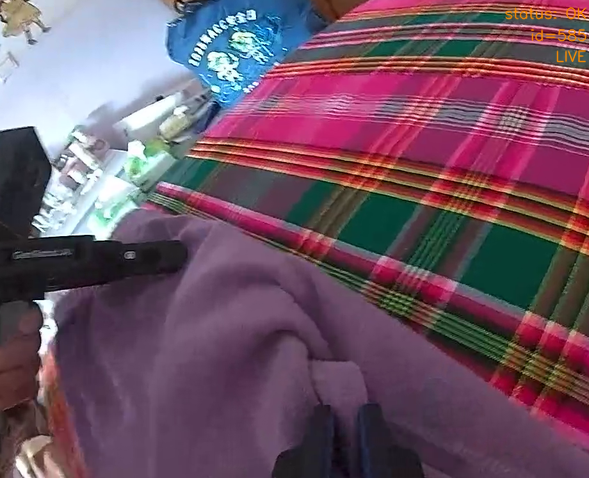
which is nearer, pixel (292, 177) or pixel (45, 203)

pixel (292, 177)

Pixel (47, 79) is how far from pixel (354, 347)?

approx. 168.2 centimetres

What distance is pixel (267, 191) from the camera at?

approx. 29.3 centimetres

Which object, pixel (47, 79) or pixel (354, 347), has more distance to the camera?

pixel (47, 79)

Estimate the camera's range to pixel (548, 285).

approx. 14.0 centimetres

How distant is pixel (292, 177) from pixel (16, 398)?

approx. 24.8 centimetres

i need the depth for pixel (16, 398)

approx. 19.6 centimetres

